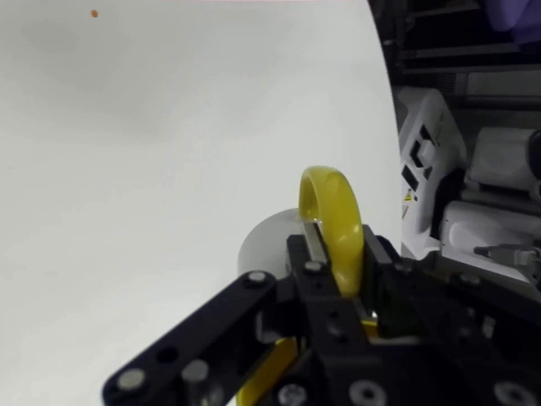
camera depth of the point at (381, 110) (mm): 518
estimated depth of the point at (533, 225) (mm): 1412
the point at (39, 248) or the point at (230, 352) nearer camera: point at (230, 352)
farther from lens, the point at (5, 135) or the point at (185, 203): point at (185, 203)
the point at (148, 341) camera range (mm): 322
